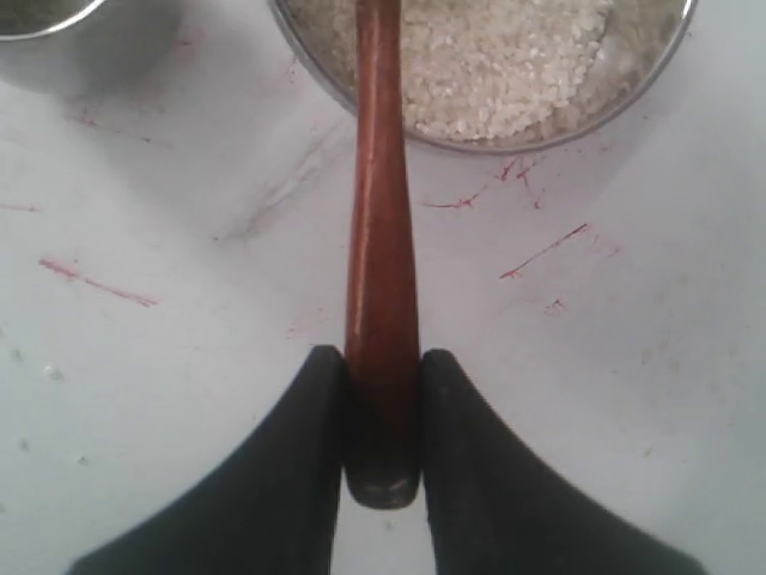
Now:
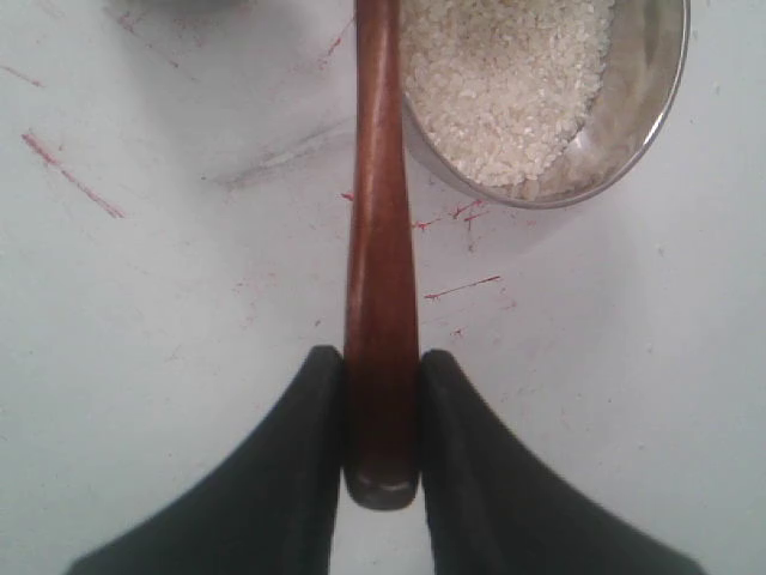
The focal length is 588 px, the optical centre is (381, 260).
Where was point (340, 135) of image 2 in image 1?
[339, 141]
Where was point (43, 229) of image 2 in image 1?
[88, 340]
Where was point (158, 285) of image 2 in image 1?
[209, 358]
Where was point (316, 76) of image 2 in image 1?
[291, 90]
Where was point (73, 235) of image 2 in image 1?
[116, 336]
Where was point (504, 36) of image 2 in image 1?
out of view
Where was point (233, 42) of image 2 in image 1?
[196, 93]
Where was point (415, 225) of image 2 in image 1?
[459, 204]
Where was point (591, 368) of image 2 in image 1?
[752, 291]
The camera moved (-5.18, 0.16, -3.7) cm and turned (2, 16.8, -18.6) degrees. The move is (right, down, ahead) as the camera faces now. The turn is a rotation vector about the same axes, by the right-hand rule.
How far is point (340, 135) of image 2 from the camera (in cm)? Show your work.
Match in image 1: (339, 141)
Lens distortion: small
Without the rotation = (339, 141) rotated by (-2, -16.8, 18.6) degrees = (201, 120)
Shift in x = 201 − 340 = -139 px
Pixels from centre = 201 − 381 = -180 px
Depth = (focal length × move right − pixels from centre × move ahead) ÷ shift = (588 × (-5.18) − (-180) × (-3.7)) ÷ (-139) = (-3045.84 − 666) ÷ (-139) = -3711.84 ÷ (-139) = 26.7 cm
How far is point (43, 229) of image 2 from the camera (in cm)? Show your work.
Match in image 1: (88, 340)
Lens distortion: small
Without the rotation = (88, 340) rotated by (-2, -16.8, 18.6) degrees = (-189, 229)
Shift in x = -189 − 43 = -232 px
Pixels from centre = -189 − 381 = -570 px
Depth = (focal length × move right − pixels from centre × move ahead) ÷ shift = (588 × (-5.18) − (-570) × (-3.7)) ÷ (-232) = (-3045.84 − 2109) ÷ (-232) = -5154.84 ÷ (-232) = 22.2 cm
